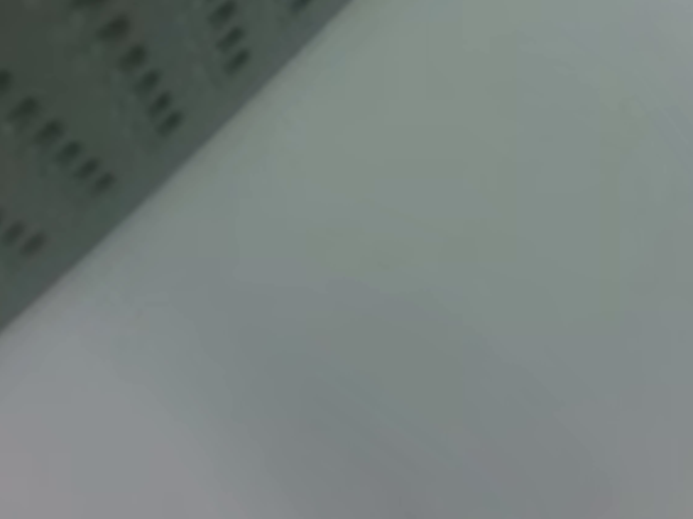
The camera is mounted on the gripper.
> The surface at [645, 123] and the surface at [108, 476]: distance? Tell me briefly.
Close to 86 mm.
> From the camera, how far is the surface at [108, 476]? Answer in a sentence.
It's 198 mm away.
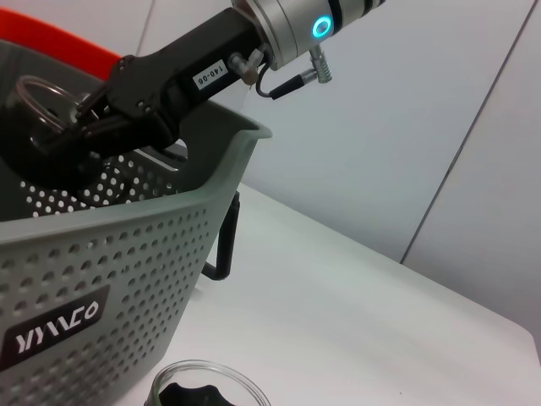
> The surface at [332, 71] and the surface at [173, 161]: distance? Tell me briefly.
Close to 549 mm.
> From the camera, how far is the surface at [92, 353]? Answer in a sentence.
It's 261 mm away.
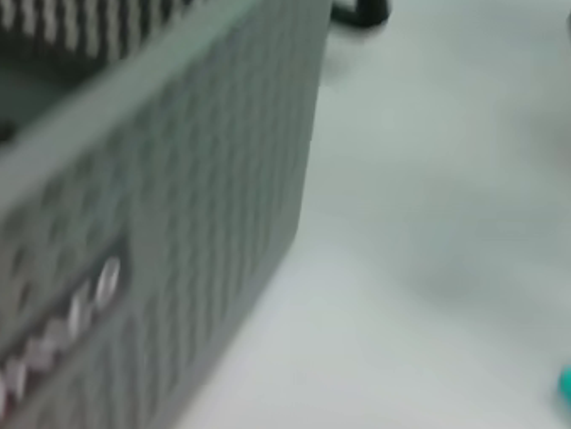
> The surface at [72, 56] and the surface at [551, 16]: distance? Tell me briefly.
Close to 260 mm.
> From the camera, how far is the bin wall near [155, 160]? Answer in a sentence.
It's 237 mm away.
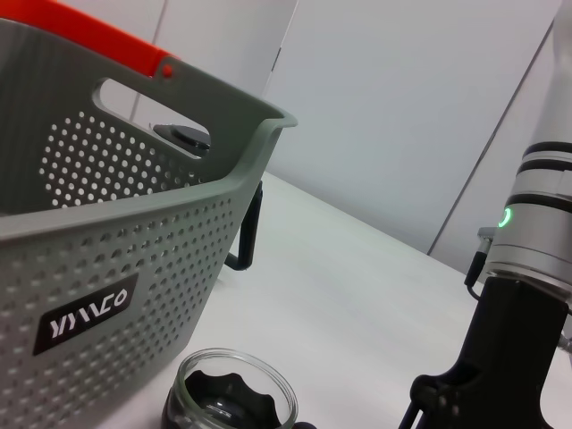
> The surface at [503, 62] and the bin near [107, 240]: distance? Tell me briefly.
Close to 811 mm.
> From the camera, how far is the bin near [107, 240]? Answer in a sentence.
It's 224 mm away.
